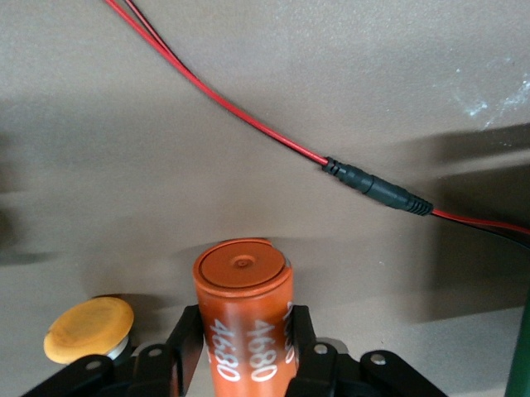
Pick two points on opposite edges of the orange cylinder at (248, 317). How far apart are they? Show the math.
Real size ≈ 3.7 cm
Edge pixels: (203, 320), (289, 316)
Size in the image = √((289 − 203)² + (320 − 316)²) = 86 px
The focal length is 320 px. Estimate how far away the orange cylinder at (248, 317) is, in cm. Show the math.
Depth = focal length × real size ÷ size in the image = 320 × 3.7 ÷ 86 = 13.8 cm
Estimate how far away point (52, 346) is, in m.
0.146
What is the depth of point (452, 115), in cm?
14.9
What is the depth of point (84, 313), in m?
0.161
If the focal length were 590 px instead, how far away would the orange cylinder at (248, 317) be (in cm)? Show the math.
Depth = focal length × real size ÷ size in the image = 590 × 3.7 ÷ 86 = 25.4 cm
